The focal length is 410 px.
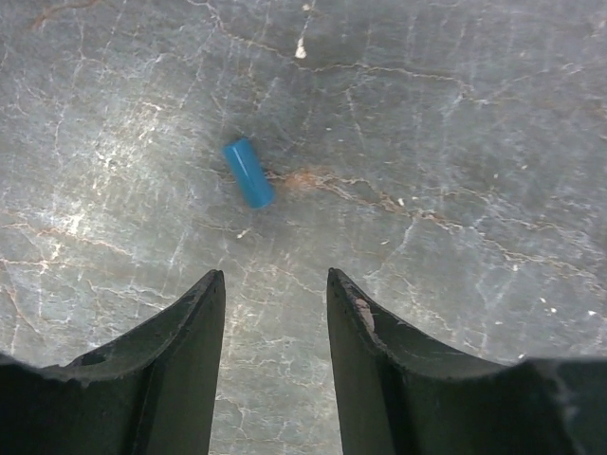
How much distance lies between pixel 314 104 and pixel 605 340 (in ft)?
0.750

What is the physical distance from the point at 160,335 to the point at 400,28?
0.164m

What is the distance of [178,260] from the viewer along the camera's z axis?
19.1 cm

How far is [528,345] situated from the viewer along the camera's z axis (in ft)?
0.809

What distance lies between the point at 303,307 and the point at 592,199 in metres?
0.165

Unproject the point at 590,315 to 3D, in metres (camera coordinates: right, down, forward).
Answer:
(0.168, 0.052, 0.249)

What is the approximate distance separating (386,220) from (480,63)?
8.4 centimetres

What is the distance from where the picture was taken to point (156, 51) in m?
0.165

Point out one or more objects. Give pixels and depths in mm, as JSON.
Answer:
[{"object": "blue pen cap", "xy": [248, 173], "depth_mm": 178}, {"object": "grey veined tabletop", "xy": [15, 142], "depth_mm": 164}]

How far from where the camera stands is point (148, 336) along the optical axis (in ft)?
0.280

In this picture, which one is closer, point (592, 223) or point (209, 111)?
point (209, 111)

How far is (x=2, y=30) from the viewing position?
15.2 cm

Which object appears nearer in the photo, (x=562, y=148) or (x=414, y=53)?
(x=414, y=53)

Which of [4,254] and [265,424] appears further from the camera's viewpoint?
[265,424]

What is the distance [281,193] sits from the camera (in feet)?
0.631

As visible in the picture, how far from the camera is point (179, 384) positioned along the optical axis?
0.254 ft

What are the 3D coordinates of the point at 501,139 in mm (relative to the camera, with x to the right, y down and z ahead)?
(97, -43, 207)

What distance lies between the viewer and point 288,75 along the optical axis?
0.585 feet
